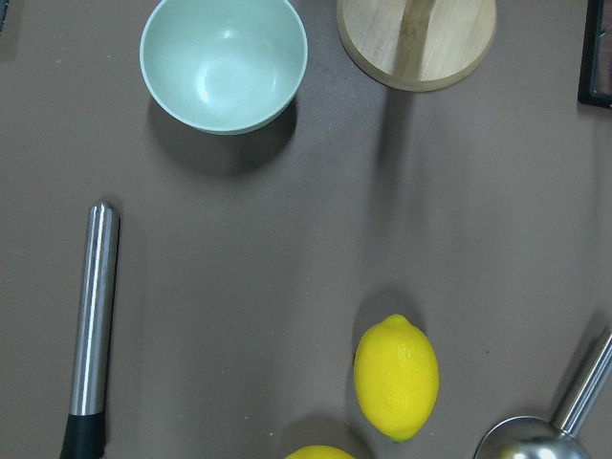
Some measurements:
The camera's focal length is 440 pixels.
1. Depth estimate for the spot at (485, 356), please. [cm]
37.8 cm or so.
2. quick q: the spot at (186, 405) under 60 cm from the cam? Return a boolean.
True
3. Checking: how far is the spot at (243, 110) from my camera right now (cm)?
About 39.9 cm from the camera.
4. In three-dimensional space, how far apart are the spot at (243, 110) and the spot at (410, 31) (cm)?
My estimate is 17.0 cm.
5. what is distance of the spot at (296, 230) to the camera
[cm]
The depth is 39.0 cm.
